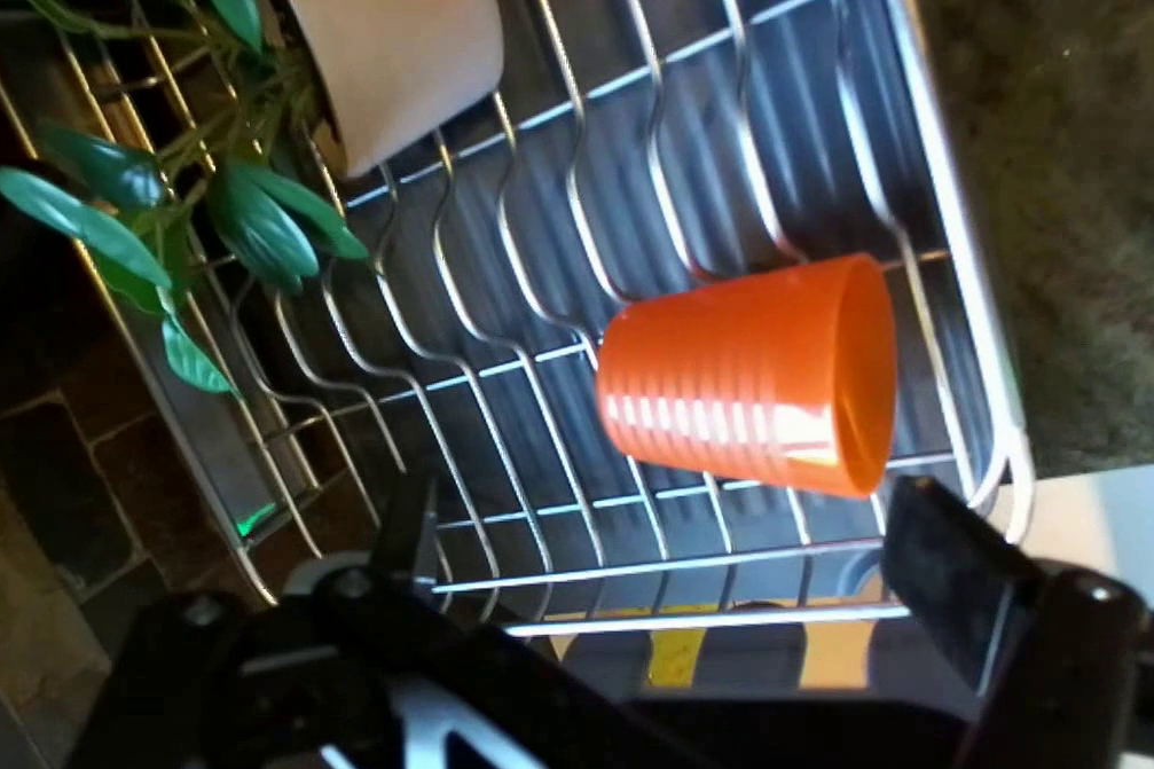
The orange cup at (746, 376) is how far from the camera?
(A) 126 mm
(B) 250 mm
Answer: (B)
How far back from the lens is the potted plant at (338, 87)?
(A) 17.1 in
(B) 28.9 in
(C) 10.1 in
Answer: (C)
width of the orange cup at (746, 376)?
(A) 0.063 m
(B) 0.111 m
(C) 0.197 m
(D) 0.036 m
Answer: (A)
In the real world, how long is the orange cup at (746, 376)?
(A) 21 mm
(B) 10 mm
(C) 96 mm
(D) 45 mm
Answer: (C)
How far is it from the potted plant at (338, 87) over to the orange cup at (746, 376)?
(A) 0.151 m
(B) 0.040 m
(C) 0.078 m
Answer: (A)
